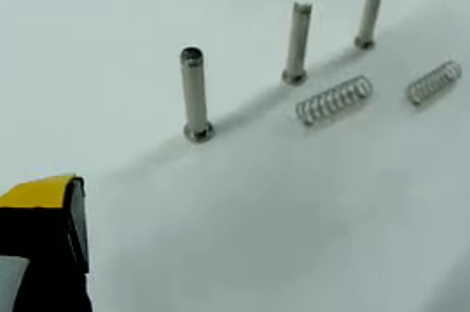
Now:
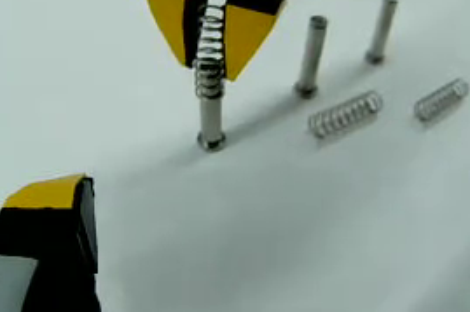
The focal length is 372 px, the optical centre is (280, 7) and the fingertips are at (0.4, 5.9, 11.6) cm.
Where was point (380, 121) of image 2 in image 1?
[370, 106]
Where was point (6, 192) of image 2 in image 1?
out of view
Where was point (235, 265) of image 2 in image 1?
[225, 259]
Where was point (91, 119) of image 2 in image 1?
[81, 116]
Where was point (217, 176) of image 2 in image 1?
[206, 169]
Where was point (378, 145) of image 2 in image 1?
[369, 131]
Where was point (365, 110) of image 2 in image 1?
[354, 95]
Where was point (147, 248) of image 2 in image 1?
[138, 244]
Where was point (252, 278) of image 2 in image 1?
[243, 272]
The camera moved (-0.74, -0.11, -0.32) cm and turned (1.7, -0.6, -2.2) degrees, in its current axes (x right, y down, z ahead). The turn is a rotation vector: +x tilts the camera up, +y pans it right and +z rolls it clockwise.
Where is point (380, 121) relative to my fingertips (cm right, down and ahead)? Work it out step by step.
In image 1: (370, 106)
Lens distortion: small
Corrected for the turn = (370, 106) rotated by (-1.7, 0.6, 2.2) degrees = (371, 122)
Disparity in x = 371 − 380 = -9 px, too small to triangulate
Depth ≈ 24.1 cm
Right of the camera ≈ 6.8 cm
Down from the camera ≈ 7.9 cm
Offset = (right, down, depth) − fingertips = (6.8, 7.9, 24.1) − (0.4, 5.9, 11.6) = (6.4, 2.0, 12.5) cm
Between the fingers? no
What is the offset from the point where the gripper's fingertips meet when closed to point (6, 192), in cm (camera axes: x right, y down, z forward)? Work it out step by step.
In image 1: out of view, so can't triangulate
Depth ≈ 14.4 cm
Right of the camera ≈ -15.2 cm
Down from the camera ≈ 10.3 cm
Offset = (right, down, depth) − fingertips = (-15.2, 10.3, 14.4) − (0.4, 5.9, 11.6) = (-15.6, 4.4, 2.8) cm
Between the fingers? no
